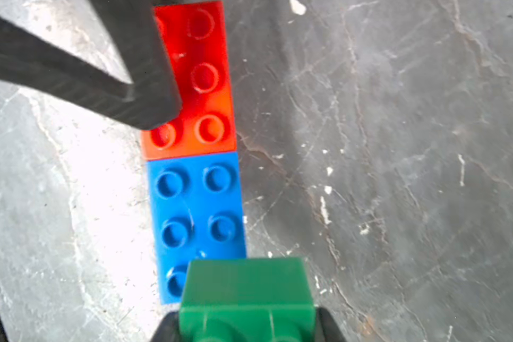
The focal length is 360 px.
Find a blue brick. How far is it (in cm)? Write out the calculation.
Position in the image: (196, 204)
Opposite edges: (154, 232), (243, 223)
Size in pixels = sqrt((243 - 154)^2 + (232 - 223)^2) = 89 px
Real size ≈ 3.0 cm
Distance from the camera = focal length * real size / size in pixels = 360 * 3.0 / 89 = 12.1 cm
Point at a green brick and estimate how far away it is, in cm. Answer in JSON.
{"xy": [246, 301], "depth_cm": 8.3}
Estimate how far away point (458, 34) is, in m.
0.181
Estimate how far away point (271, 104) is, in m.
0.180
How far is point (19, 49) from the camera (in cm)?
8.7
